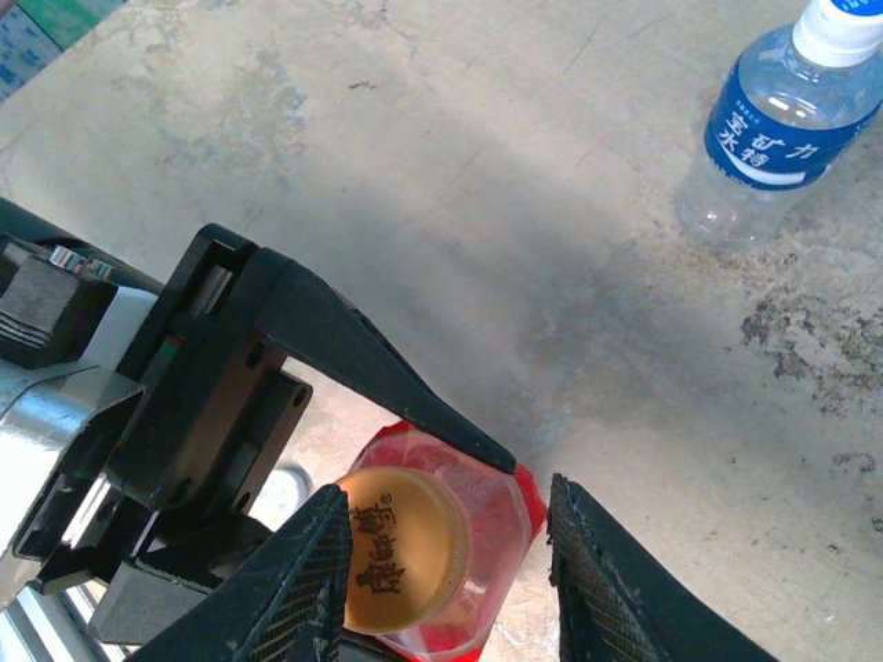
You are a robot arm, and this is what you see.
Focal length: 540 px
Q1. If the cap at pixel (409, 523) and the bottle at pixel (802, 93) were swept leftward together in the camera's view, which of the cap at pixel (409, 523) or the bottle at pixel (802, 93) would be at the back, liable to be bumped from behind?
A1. the bottle

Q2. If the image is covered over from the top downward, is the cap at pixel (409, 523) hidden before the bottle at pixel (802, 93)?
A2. no

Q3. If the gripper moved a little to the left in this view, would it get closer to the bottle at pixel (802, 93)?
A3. no

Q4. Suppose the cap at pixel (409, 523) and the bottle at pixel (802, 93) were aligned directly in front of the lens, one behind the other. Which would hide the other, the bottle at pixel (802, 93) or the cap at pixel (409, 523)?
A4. the cap

